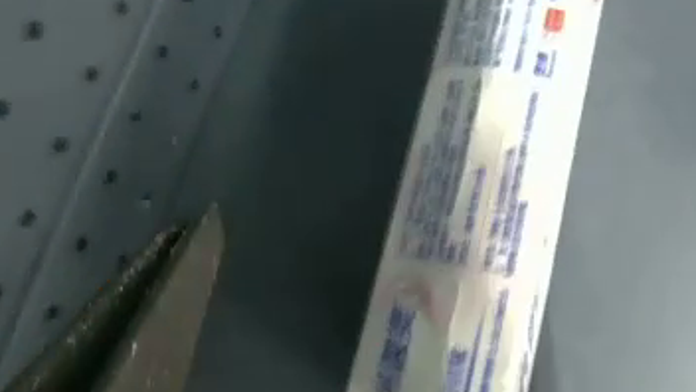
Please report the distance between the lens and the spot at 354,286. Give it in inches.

8.8 inches.

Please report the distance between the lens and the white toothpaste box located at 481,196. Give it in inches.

6.3 inches.

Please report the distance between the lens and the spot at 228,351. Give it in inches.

8.7 inches.

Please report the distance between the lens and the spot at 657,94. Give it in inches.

8.6 inches.

